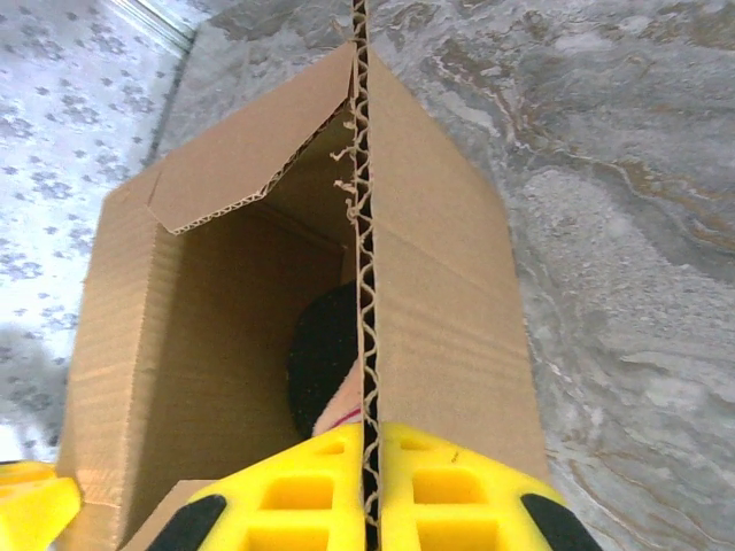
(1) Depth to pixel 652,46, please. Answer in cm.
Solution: 26.9 cm.
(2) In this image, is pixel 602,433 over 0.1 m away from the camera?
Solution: Yes.
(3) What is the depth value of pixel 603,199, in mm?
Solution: 263 mm.
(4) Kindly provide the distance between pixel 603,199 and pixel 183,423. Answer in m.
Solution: 0.264 m.
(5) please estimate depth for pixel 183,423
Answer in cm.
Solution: 22.6 cm.
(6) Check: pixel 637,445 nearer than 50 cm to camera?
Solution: Yes.
